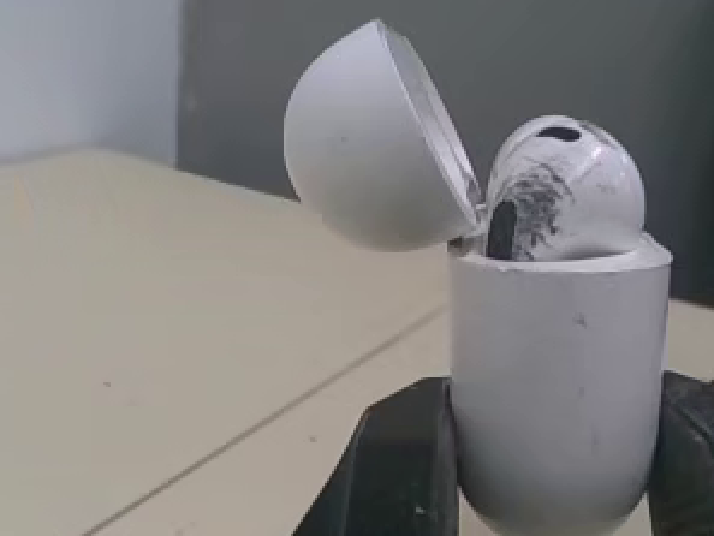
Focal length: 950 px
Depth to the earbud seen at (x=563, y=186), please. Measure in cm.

8.3

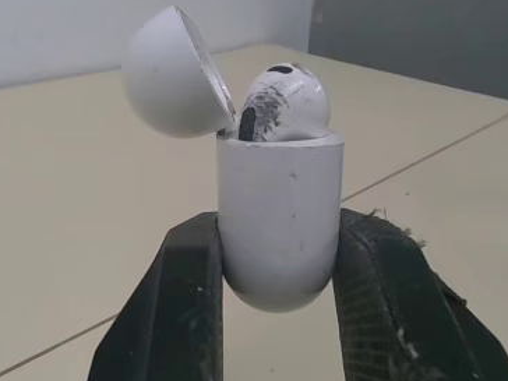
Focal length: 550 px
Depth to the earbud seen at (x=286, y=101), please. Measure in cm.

8.2

